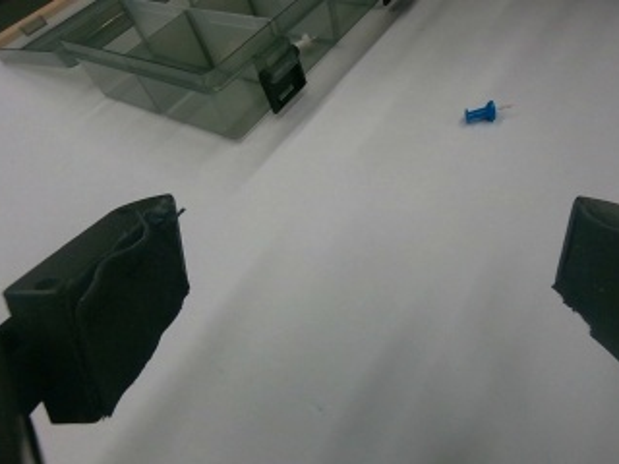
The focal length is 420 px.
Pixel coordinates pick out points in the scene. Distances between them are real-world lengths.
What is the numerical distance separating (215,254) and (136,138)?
0.365 feet

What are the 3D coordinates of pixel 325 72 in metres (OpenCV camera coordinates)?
(0.010, -0.095, 0.248)

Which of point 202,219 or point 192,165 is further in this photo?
point 192,165

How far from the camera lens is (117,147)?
0.250 m

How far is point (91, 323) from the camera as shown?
0.231ft

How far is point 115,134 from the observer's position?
0.259m

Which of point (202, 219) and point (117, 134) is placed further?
point (117, 134)

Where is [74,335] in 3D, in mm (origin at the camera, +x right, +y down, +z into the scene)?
(-36, 16, 68)

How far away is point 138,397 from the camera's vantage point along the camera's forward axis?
15.2 cm

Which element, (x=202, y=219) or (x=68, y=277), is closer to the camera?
(x=68, y=277)

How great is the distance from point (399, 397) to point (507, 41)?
20.7cm

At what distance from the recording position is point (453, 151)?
0.617ft

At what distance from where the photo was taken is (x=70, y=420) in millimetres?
73

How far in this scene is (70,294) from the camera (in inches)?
2.64

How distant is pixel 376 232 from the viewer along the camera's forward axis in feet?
0.562

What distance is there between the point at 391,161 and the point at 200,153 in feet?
0.339

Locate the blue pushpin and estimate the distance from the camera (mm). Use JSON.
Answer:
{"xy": [482, 113], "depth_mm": 193}

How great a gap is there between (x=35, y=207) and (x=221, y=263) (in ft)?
0.404
